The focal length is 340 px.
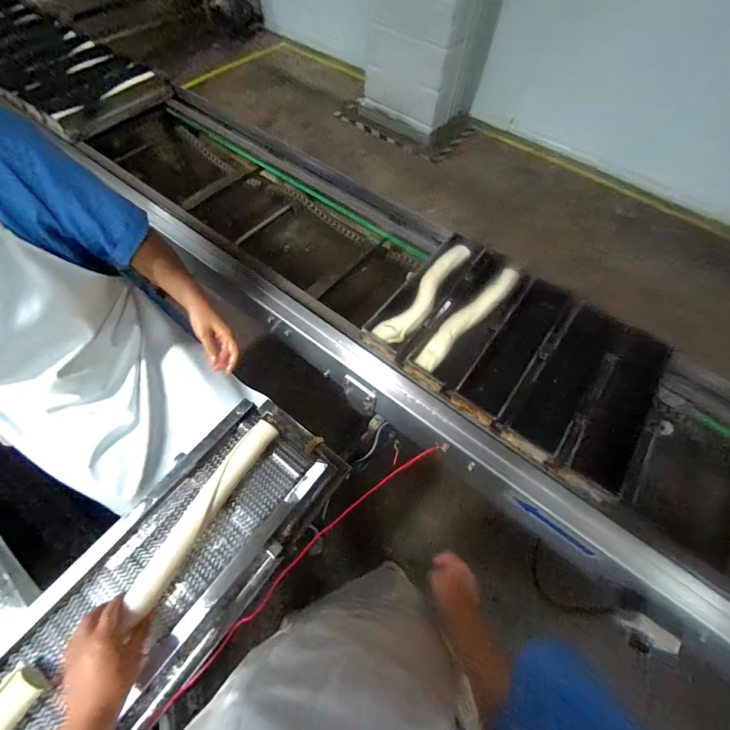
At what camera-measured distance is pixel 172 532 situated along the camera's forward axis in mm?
559

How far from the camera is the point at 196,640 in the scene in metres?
0.661

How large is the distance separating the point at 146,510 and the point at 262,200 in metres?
1.005

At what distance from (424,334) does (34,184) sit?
0.710 m

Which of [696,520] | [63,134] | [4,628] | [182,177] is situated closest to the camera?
[4,628]

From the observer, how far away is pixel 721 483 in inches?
28.32

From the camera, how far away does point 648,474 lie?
86.5 cm

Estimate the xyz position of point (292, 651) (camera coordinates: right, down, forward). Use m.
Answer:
(-0.069, 0.275, 0.321)

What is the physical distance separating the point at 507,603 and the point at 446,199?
7.589ft

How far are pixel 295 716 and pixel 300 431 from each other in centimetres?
60.2

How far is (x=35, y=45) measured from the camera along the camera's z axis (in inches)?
50.20

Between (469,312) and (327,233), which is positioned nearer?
(469,312)

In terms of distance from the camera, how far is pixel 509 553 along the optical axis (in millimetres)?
1133

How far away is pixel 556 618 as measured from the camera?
86.4cm

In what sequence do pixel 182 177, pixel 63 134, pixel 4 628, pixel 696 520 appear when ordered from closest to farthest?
pixel 4 628
pixel 696 520
pixel 63 134
pixel 182 177

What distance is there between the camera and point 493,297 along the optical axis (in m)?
0.757

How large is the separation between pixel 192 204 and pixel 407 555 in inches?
56.95

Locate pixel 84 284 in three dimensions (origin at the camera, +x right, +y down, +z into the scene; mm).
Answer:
(-534, -153, 638)

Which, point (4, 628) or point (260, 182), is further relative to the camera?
point (260, 182)

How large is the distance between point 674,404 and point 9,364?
1.415 meters

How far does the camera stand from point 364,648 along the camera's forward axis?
321mm

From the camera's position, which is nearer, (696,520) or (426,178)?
(696,520)

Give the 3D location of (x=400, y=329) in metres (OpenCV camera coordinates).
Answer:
(0.076, -0.075, 0.714)
